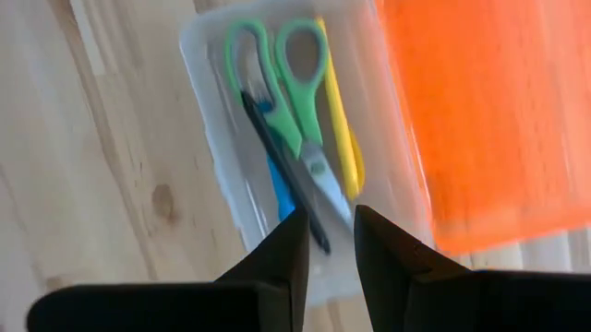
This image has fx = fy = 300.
measured depth of the spot at pixel (x=462, y=150)	241mm
the spot at pixel (x=262, y=141) depth from viewpoint	216mm
camera depth of the spot at pixel (x=445, y=131)	239mm
the spot at pixel (x=175, y=221) z distance from camera	242mm
